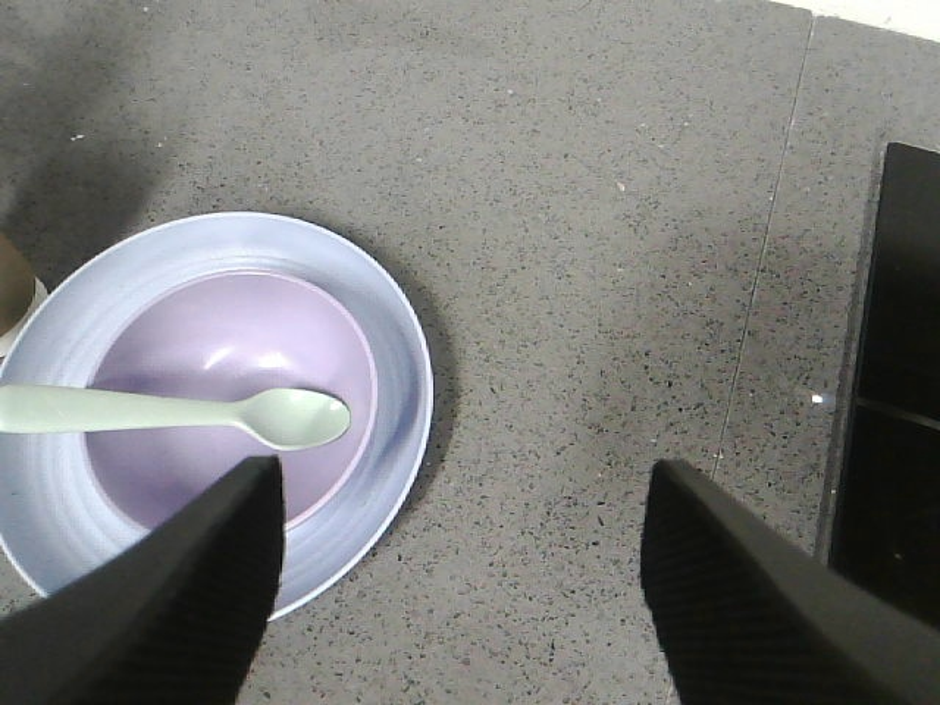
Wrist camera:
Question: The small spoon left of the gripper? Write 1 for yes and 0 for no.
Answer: 1

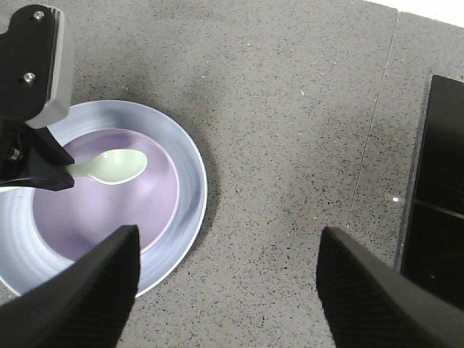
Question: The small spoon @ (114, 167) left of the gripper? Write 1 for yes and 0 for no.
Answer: 1

